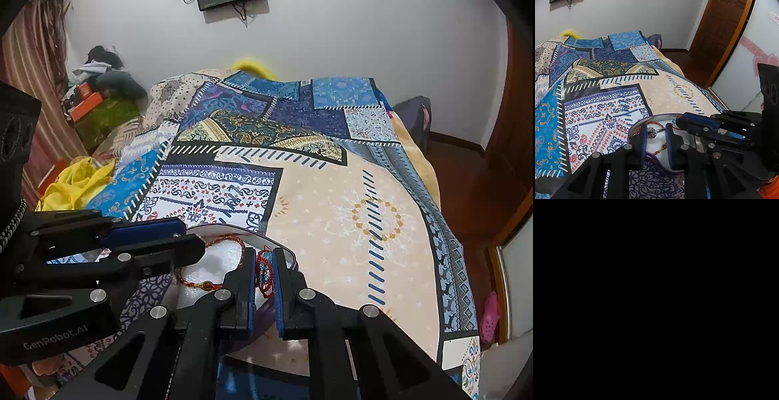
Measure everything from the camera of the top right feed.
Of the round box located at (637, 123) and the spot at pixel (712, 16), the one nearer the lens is the round box located at (637, 123).
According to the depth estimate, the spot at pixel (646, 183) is eleven centimetres from the camera.
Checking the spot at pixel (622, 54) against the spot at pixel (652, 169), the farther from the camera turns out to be the spot at pixel (622, 54).
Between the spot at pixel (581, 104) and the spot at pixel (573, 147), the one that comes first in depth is the spot at pixel (573, 147).
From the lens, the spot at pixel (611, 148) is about fourteen centimetres away.
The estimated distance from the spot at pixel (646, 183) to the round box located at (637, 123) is nine centimetres.
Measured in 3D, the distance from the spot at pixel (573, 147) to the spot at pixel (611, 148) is seven centimetres.
